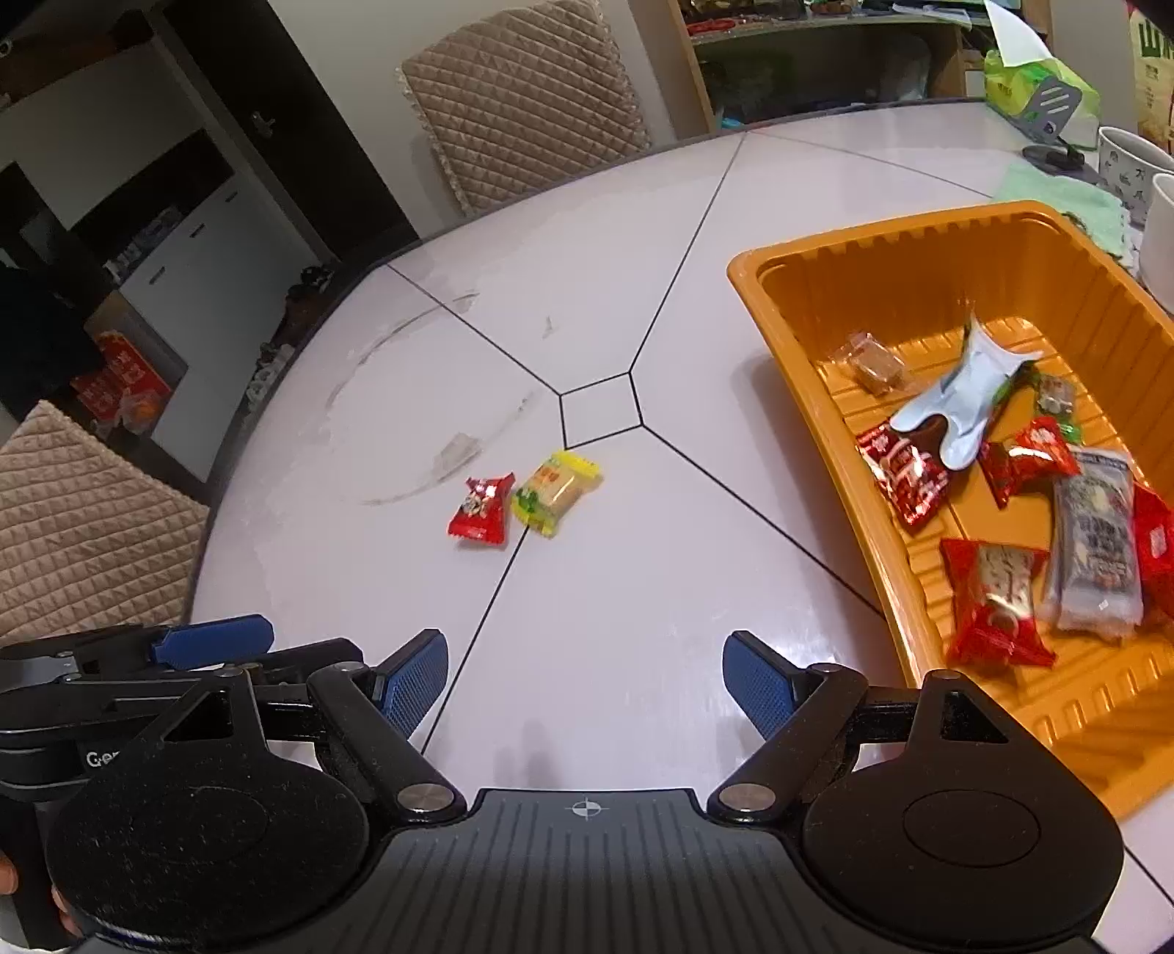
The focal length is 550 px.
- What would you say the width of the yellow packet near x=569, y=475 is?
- 1.0 inches
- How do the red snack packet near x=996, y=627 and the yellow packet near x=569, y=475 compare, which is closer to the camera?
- the red snack packet
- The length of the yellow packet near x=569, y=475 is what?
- 1.8 inches
